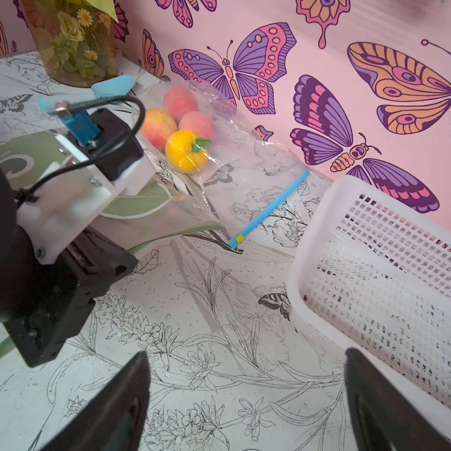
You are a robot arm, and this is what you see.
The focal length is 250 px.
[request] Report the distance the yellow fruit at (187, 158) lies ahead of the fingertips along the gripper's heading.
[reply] 37.0 centimetres
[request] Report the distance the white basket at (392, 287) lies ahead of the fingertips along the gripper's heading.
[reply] 29.0 centimetres
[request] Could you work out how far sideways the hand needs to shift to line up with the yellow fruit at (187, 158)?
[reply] 10.7 centimetres to the left
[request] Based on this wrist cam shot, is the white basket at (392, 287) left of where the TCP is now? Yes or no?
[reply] no
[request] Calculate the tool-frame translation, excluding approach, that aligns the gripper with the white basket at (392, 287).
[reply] 25.3 centimetres to the right, 20.7 centimetres down
